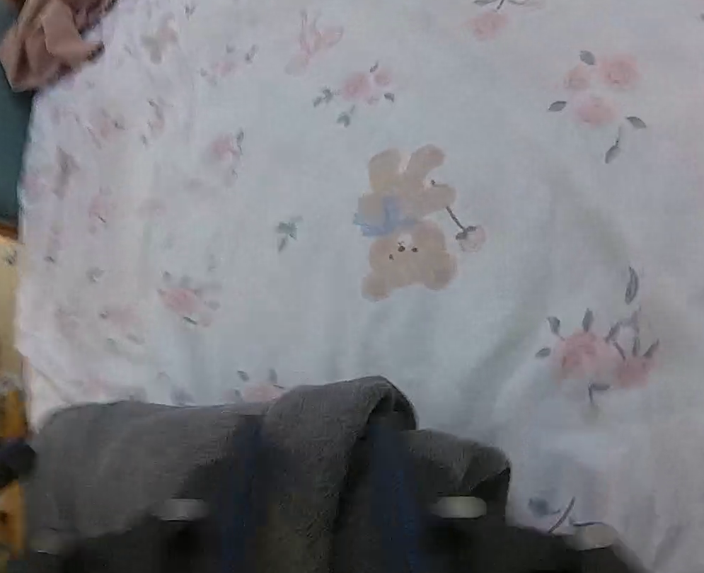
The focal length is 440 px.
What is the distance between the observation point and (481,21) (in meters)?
0.196

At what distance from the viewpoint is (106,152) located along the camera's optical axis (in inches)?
14.52

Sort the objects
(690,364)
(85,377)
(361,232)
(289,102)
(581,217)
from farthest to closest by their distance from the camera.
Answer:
(85,377)
(289,102)
(361,232)
(581,217)
(690,364)

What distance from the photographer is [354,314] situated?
0.198 metres

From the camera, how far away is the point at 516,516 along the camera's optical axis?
0.143m

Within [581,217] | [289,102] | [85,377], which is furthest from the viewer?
[85,377]

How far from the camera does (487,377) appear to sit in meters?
0.162

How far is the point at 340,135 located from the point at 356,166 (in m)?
0.026

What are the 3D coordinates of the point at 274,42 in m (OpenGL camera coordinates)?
(-0.052, 0.177, -0.276)

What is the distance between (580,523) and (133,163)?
398 mm

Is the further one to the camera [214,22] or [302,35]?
[214,22]

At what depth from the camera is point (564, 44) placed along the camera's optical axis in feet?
0.557

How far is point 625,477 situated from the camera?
12.6cm

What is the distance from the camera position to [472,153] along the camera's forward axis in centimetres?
18.4

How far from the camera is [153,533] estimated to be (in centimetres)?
6.8

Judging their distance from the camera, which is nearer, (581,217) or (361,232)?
(581,217)

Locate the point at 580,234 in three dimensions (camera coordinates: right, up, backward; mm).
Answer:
(90, 21, -154)

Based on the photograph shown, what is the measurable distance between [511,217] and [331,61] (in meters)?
0.153

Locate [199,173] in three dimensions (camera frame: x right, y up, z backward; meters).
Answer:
(-0.105, 0.081, -0.285)

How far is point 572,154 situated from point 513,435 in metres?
0.116

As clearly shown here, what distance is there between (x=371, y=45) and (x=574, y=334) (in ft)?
0.633

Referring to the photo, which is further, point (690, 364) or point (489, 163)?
point (489, 163)

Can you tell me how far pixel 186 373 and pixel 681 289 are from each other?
258 millimetres
